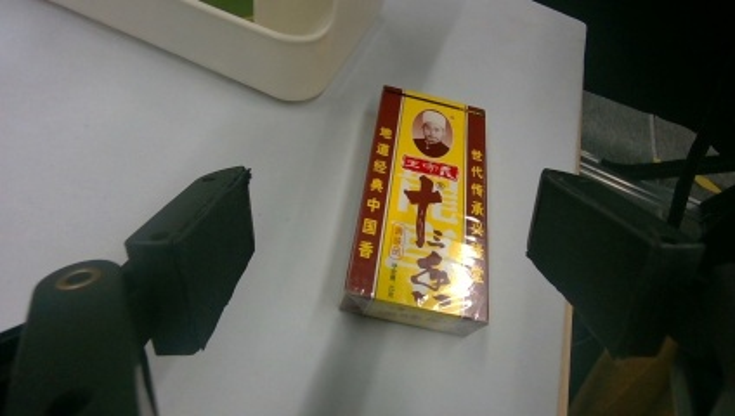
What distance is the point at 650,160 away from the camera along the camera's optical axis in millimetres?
1297

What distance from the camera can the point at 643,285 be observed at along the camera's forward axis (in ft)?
0.23

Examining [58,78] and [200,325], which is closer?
[200,325]

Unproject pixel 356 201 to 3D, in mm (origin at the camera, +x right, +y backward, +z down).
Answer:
(-5, -191, -3)

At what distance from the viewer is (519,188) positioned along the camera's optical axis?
216mm

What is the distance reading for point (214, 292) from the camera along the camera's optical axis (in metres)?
0.08

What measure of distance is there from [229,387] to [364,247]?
0.238 feet

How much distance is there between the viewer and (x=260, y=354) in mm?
146

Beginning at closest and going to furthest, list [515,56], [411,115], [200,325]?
1. [200,325]
2. [411,115]
3. [515,56]

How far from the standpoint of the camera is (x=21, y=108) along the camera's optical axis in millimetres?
183

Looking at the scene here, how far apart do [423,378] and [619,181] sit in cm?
129.0

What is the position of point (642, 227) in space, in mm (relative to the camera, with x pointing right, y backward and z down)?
(53, -71, 4)

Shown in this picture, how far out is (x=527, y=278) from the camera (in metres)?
0.19

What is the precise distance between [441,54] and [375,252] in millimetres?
179

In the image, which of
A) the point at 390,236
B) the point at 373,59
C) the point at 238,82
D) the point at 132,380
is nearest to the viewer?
the point at 132,380

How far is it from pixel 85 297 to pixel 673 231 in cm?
10.4

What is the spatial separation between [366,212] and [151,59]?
16.0 cm

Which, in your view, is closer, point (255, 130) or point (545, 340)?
point (545, 340)

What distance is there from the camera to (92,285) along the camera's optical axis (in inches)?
2.49

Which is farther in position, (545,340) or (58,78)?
(58,78)

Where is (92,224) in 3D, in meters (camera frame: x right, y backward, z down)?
(-0.117, -0.160, 0.007)

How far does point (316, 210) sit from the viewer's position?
18.4cm

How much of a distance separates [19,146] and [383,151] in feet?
0.56
